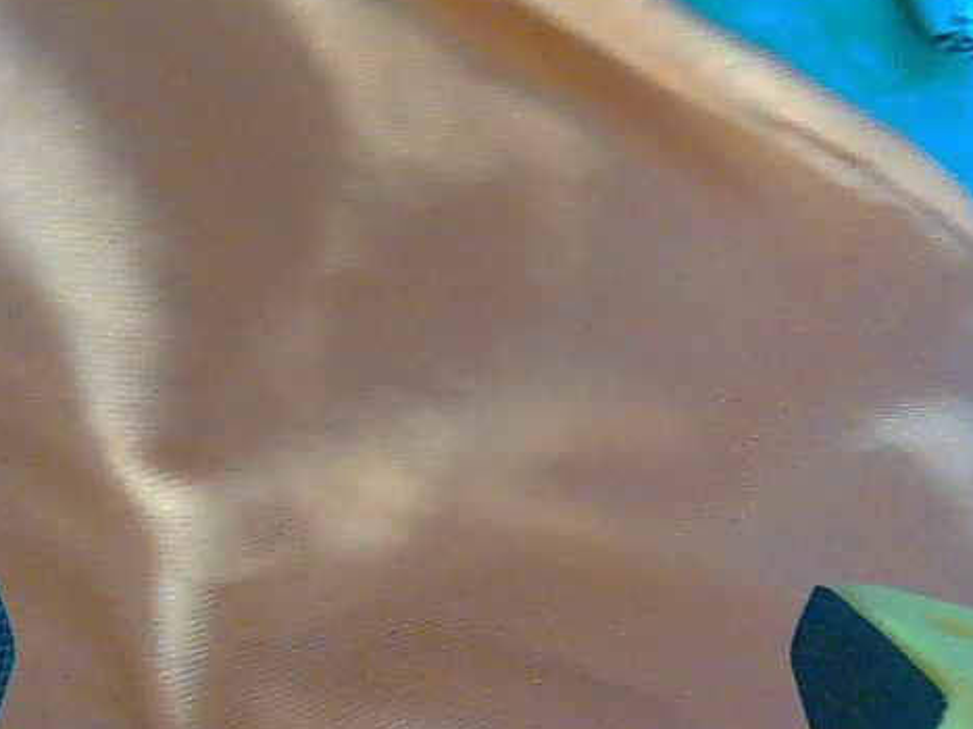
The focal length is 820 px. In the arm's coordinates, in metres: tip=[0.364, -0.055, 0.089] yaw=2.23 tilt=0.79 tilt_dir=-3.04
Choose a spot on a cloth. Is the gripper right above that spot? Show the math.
Cloth: pixel (353, 342)
Where the gripper would land: (219, 509)
Gap right in the picture ≈ 0.027 m
Gap up in the picture ≈ 0.035 m
Picture right, in the arm's axes = (cos(yaw), sin(yaw)) = (cos(2.23), sin(2.23)) = (-0.612, 0.790)
Picture up, in the arm's axes = (-sin(yaw), cos(yaw)) = (-0.790, -0.612)
Move = gap right * picture right + gap up * picture up = 0.027 * (-0.612, 0.790) + 0.035 * (-0.790, -0.612) = (-0.044, 0.000) m
New position = tip + move = (0.364, -0.055) + (-0.044, 0.000) = (0.320, -0.055) m
Distance to move = sqrt((-0.044)^2 + 0.000^2) = 0.044 m
Lined up (within 0.02 m)? 0.044 >= 0.02, so no
